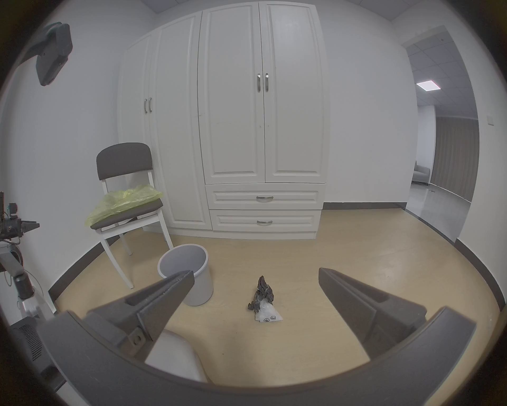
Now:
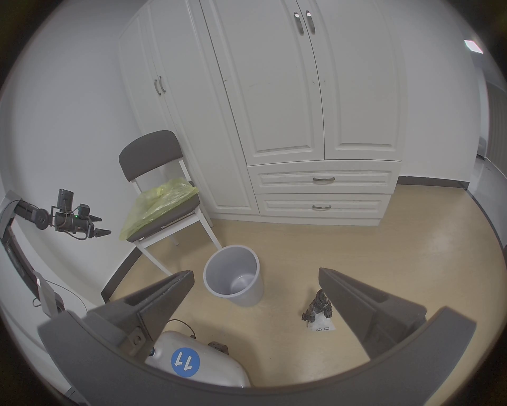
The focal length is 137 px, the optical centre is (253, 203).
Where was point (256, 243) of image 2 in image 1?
[208, 254]
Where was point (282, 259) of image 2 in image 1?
[231, 265]
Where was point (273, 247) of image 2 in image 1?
[222, 257]
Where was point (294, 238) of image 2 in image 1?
[241, 249]
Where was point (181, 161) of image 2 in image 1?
[149, 173]
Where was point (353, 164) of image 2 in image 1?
[287, 186]
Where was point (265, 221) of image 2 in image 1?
[217, 236]
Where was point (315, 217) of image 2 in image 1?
[260, 232]
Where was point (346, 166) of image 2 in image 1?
[281, 188]
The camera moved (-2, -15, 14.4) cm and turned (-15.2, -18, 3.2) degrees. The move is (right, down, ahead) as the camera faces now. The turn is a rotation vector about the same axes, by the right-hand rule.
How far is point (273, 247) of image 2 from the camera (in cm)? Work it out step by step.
Match in image 1: (222, 257)
Lens distortion: small
Corrected for the turn = (222, 257) rotated by (15.2, 18, -3.2) degrees = (268, 218)
Shift in y = 218 - 247 = -29 px
Pixels from centre = 218 - 203 = 15 px
Depth = (focal length * move down - pixels from centre * move ahead) / shift = (137 * (-15) - 15 * 14.4) / (-29) = (-2055 - 216) / (-29) = -2271 / (-29) = 78.3 cm
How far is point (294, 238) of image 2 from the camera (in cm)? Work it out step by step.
Match in image 1: (241, 249)
Lens distortion: small
Corrected for the turn = (241, 249) rotated by (15.2, 18, -3.2) degrees = (286, 211)
Shift in y = 211 - 238 = -27 px
Pixels from centre = 211 - 203 = 8 px
Depth = (focal length * move down - pixels from centre * move ahead) / shift = (137 * (-15) - 8 * 14.4) / (-27) = (-2055 - 115.2) / (-27) = -2170.2 / (-27) = 80.4 cm
